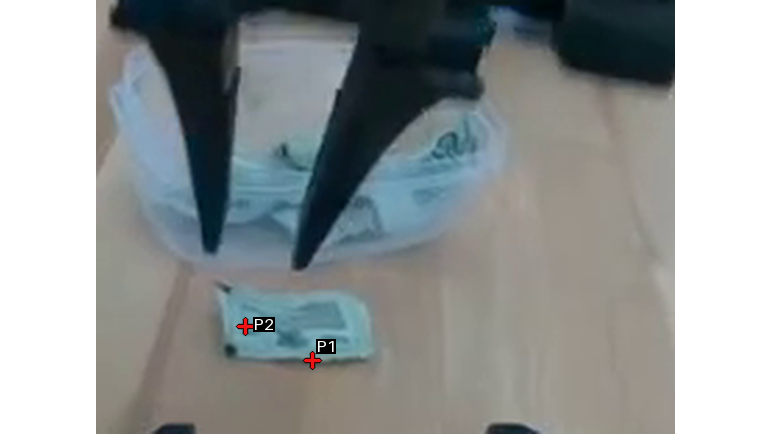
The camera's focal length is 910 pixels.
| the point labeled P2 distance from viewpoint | 30.2 cm |
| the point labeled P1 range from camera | 30.1 cm |
